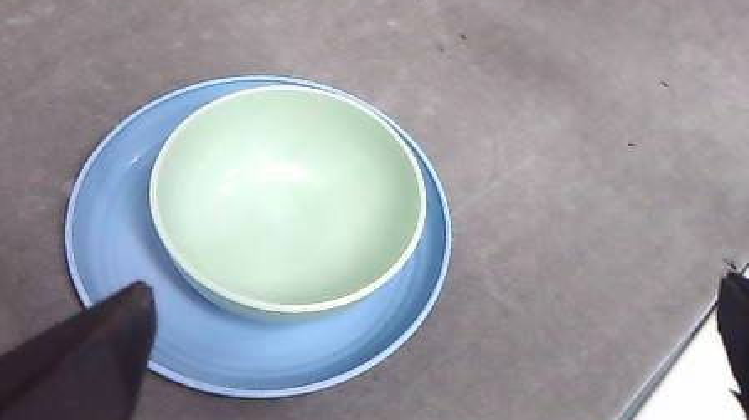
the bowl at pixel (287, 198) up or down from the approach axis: down
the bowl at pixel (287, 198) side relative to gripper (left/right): left
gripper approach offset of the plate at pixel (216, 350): 211 mm
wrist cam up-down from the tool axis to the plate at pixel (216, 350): 172 mm down
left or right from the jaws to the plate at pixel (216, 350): left
